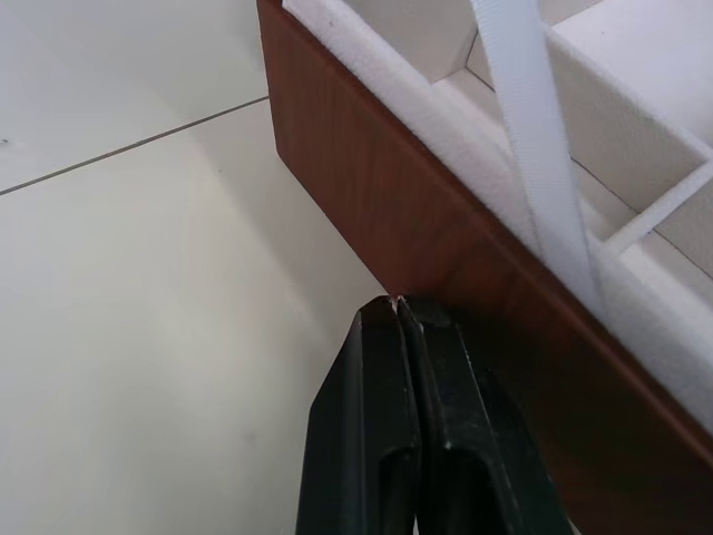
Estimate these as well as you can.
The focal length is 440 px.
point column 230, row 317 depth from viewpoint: 0.123 m
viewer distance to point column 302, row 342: 0.120 m
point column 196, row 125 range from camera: 0.154 m
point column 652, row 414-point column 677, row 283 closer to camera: Point column 652, row 414
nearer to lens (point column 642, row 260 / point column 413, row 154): Point column 413, row 154
